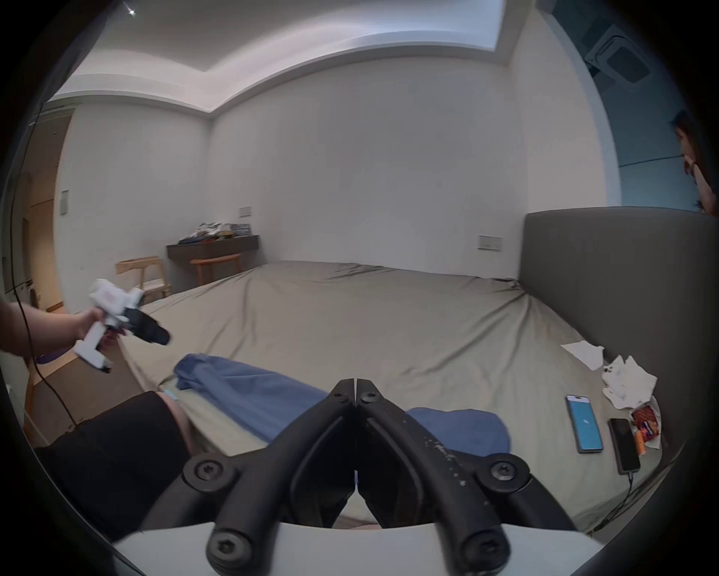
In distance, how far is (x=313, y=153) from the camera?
149.2cm

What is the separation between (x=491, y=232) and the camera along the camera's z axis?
4.222 feet

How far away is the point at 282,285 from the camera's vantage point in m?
1.121

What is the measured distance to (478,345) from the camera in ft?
1.831

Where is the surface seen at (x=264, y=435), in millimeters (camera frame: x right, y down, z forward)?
(-158, 243, 276)

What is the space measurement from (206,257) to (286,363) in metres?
1.459

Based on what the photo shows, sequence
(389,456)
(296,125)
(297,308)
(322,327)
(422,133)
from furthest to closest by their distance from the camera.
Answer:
(296,125) > (422,133) > (297,308) > (322,327) > (389,456)

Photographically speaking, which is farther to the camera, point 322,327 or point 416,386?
point 322,327

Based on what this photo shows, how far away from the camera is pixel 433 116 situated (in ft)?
3.785

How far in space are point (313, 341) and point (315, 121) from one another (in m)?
1.755

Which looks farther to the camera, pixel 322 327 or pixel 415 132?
pixel 415 132

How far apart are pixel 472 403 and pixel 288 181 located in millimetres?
1910

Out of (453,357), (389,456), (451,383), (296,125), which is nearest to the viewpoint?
(389,456)

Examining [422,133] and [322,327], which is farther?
[422,133]

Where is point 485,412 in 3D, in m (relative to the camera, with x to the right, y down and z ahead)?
(0.244, 0.240, 0.320)

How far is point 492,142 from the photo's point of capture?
1086 mm

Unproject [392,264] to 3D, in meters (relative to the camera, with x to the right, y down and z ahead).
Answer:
(0.249, -0.183, 1.581)

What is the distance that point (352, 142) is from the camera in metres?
1.383

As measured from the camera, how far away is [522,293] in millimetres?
1029

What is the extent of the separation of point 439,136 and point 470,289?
1095 millimetres

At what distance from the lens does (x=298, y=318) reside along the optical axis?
737mm

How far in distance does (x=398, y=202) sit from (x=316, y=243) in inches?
28.89

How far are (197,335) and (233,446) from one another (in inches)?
18.76
